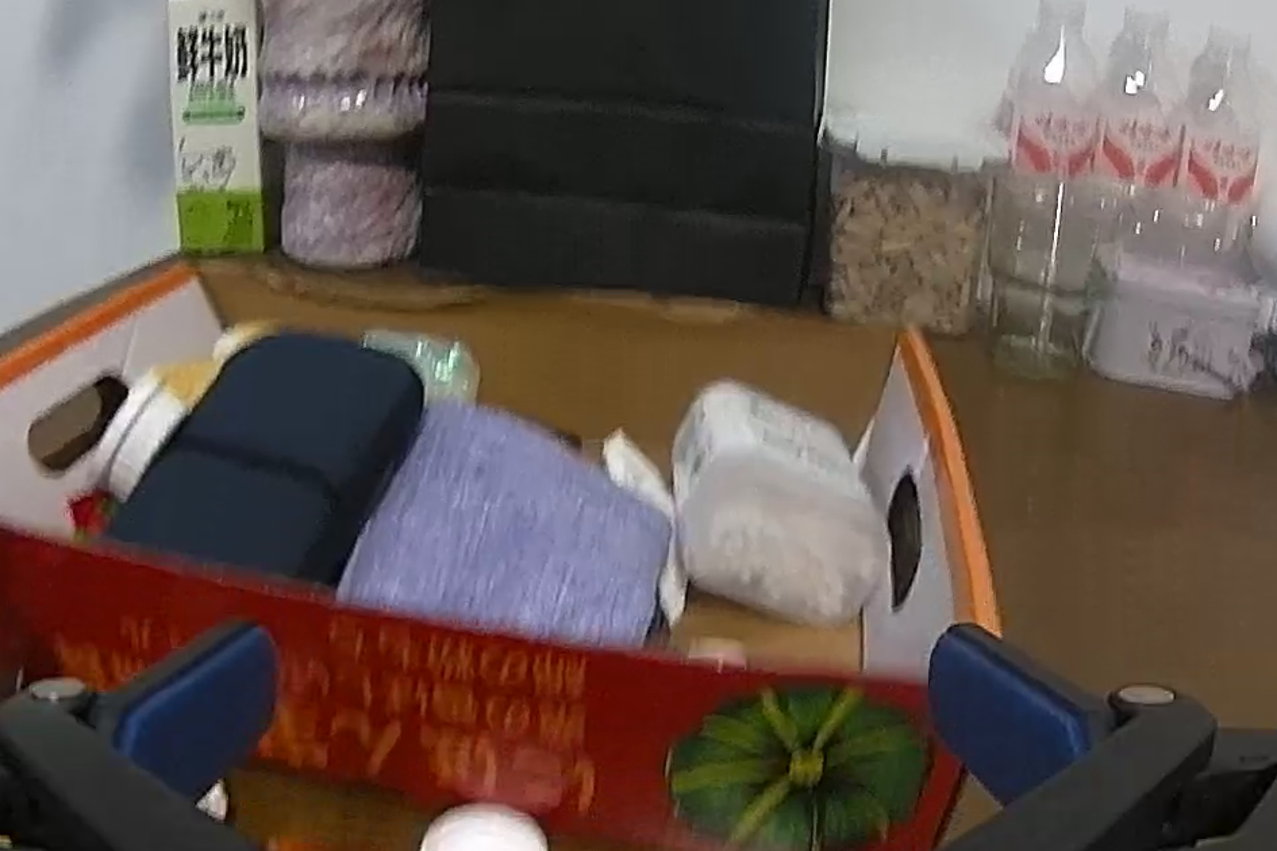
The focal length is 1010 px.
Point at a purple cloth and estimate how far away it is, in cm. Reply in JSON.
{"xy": [495, 528], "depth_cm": 29.1}
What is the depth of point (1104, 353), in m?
0.560
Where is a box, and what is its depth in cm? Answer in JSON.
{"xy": [592, 742], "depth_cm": 21.6}
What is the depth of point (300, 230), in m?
0.702
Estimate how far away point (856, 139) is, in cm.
57.5
